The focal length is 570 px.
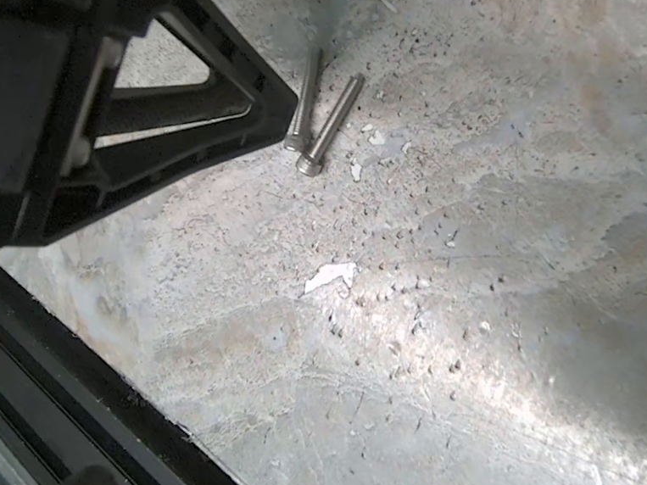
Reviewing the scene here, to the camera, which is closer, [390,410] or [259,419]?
[390,410]

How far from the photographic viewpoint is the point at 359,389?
0.645ft

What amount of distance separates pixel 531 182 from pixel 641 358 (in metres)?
0.05

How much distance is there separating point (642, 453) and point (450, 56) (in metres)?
0.12

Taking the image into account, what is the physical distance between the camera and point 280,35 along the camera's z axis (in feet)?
0.70

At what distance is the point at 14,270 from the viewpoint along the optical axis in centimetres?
32.5

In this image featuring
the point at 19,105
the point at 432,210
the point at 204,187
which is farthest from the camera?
the point at 204,187

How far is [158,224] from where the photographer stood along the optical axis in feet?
0.84

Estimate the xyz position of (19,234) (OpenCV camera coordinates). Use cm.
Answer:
(-5.6, -0.2, 11.5)

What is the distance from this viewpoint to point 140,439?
0.26 meters

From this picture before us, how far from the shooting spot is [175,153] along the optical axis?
0.15m

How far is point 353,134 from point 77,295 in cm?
16.9

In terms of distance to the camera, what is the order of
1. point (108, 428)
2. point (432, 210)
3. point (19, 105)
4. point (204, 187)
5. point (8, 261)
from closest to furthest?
point (19, 105), point (432, 210), point (204, 187), point (108, 428), point (8, 261)

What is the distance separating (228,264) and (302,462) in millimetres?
73

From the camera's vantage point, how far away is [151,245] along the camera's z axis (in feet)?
0.85

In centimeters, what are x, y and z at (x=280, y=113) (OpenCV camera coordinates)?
(-1.2, -3.7, 17.3)

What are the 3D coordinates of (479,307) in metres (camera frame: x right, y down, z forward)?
(0.047, 0.018, 0.170)

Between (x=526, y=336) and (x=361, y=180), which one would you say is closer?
(x=526, y=336)

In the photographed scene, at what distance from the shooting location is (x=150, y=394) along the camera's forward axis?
26.1 centimetres

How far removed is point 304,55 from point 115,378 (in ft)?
0.53

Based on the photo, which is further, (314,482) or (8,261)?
(8,261)

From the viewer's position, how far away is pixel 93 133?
4.91 inches

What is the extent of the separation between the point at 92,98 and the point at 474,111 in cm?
10.5
